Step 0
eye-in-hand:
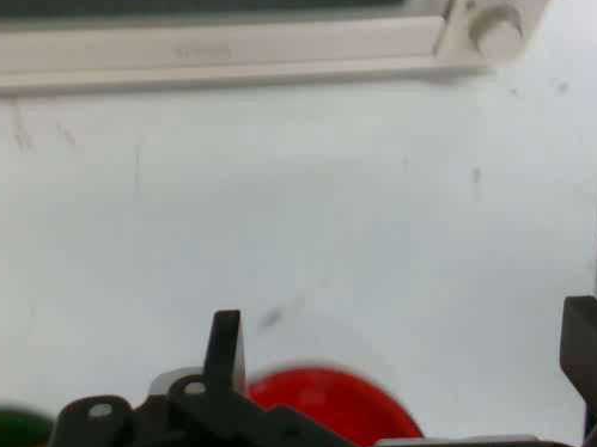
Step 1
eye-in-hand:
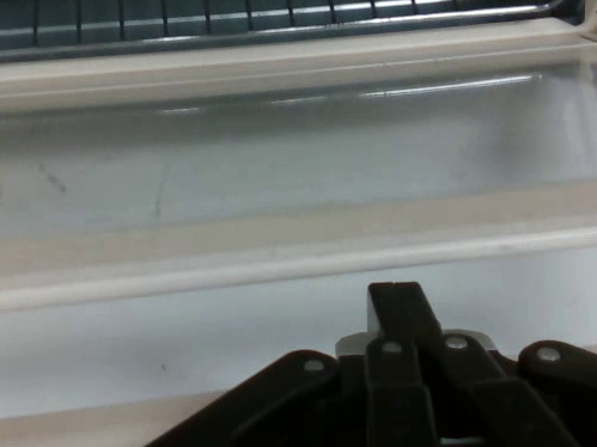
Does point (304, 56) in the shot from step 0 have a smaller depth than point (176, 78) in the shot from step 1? No.
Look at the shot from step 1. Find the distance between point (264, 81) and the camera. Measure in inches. 16.7
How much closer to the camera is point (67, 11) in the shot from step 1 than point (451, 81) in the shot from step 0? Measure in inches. 8.8
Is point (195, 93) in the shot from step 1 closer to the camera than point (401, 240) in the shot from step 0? Yes.
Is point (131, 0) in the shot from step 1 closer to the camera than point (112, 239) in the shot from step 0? Yes.
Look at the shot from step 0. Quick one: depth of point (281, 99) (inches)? 25.5
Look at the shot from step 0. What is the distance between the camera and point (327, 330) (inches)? 22.1
